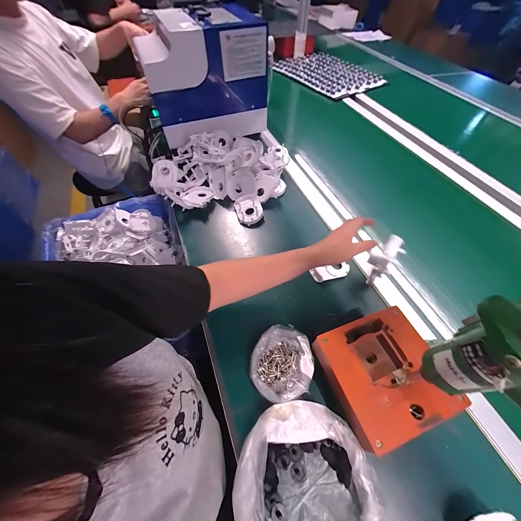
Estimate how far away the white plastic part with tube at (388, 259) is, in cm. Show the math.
Endpoints: (367, 278), (404, 244)
Actual span ~ 10.3 cm
Span in the image = sqrt((404 - 367)**2 + (278 - 244)**2) = 50 px
Focal length ~ 230 px
Distance = focal length * actual span / span in the image = 230 * 10.3 / 50 = 47.4 cm
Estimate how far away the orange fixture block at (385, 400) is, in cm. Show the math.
Endpoints: (357, 319), (421, 434)
Actual span ~ 20.1 cm
Span in the image = sqrt((421 - 357)**2 + (434 - 319)**2) = 132 px
Distance = focal length * actual span / span in the image = 230 * 20.1 / 132 = 35.0 cm
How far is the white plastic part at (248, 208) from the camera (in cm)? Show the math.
Endpoints: (244, 195), (254, 225)
Actual span ~ 8.1 cm
Span in the image = sqrt((254 - 244)**2 + (225 - 195)**2) = 32 px
Distance = focal length * actual span / span in the image = 230 * 8.1 / 32 = 58.2 cm
